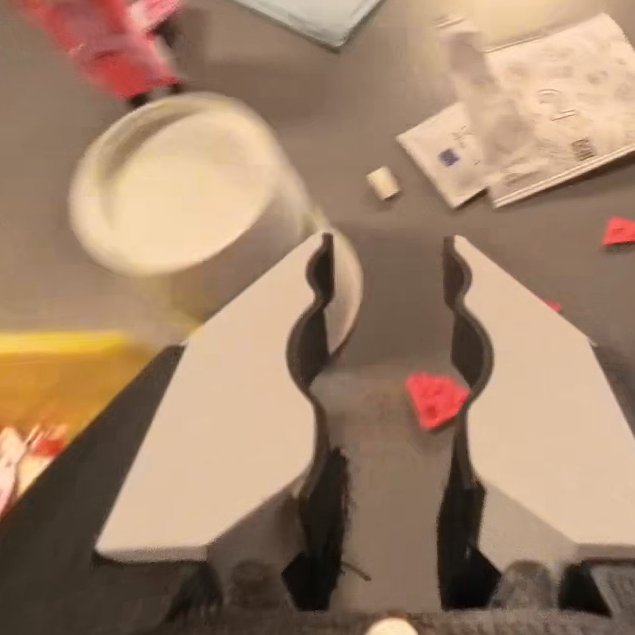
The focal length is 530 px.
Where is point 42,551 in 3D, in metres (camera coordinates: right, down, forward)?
(-0.031, 0.027, 0.069)

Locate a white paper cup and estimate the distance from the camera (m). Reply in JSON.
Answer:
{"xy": [176, 191], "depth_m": 0.175}

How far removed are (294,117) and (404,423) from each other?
0.18m

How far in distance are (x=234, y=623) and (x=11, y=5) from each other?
17.10 inches

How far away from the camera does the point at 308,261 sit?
4.75 inches

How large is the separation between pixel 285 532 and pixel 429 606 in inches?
6.95

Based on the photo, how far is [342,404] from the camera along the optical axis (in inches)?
9.73

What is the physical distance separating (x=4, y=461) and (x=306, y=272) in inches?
8.40

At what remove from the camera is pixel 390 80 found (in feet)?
0.97

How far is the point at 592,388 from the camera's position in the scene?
3.17 inches

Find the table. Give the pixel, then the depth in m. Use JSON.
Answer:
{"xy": [618, 319], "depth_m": 0.230}

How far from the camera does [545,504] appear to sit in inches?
2.57

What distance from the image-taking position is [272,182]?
0.16m

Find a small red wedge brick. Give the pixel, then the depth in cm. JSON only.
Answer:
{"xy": [438, 398], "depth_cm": 23.3}

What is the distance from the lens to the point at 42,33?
35.6cm

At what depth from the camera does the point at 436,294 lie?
253 millimetres

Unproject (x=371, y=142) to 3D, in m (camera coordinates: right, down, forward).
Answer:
(0.032, -0.097, 0.286)
